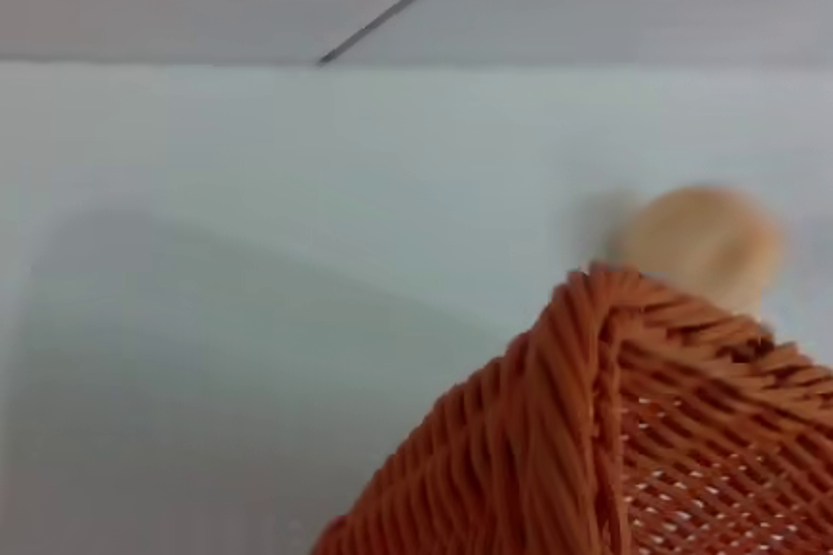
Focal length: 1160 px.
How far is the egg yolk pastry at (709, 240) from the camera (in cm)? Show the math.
Physical size ≈ 5.2 cm
Endpoints: (644, 210), (777, 271)
Size in pixels = √((777 − 644)² + (271 − 210)²) = 146 px
Distance from the camera = focal length × physical size / size in pixels = 1160 × 5.2 / 146 = 41.3 cm
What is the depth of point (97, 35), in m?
0.328
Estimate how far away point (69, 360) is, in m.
0.311
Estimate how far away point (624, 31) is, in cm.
45.5
